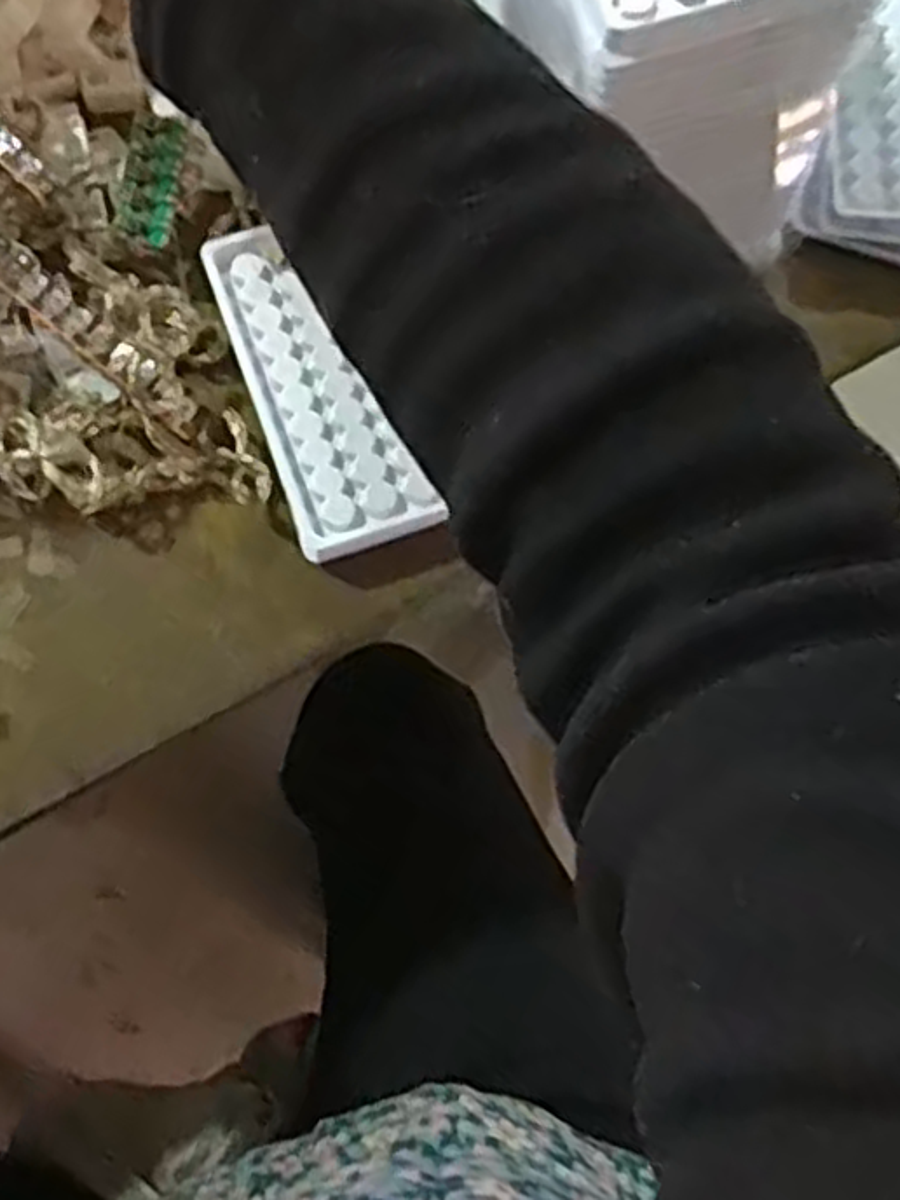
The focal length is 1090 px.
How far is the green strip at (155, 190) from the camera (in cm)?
41.1
